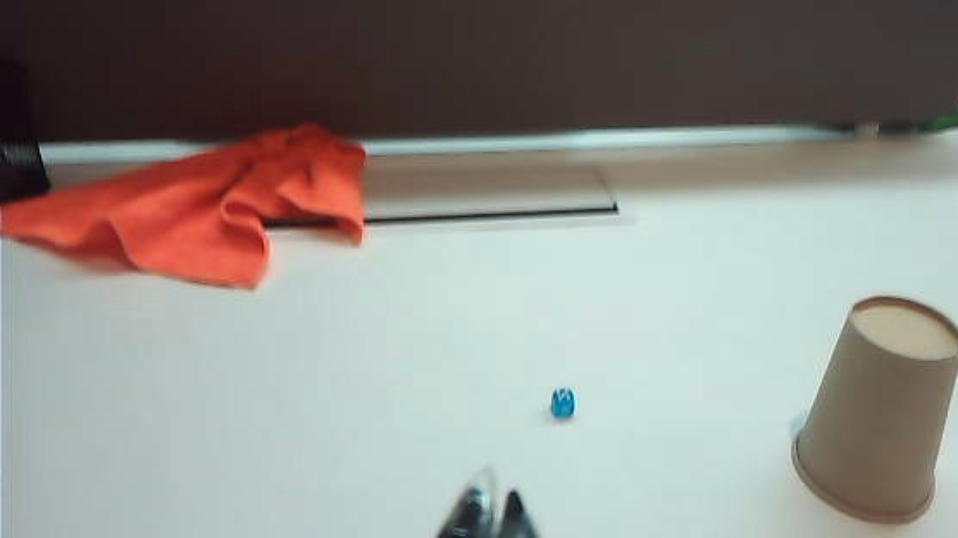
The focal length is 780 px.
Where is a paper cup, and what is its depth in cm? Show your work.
Position in the image: (867, 444)
Edges: (854, 515), (896, 297)
Apparent span = √((896 - 854)² + (515 - 297)²) = 222 px
Physical span ≈ 11.2 cm
Distance = focal length · physical span / apparent span = 780 · 11.2 / 222 = 39.4 cm
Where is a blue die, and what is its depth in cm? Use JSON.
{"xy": [564, 397], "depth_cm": 44.6}
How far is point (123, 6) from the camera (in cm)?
62.5
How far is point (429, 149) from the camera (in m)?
0.764
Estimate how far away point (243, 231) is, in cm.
58.2
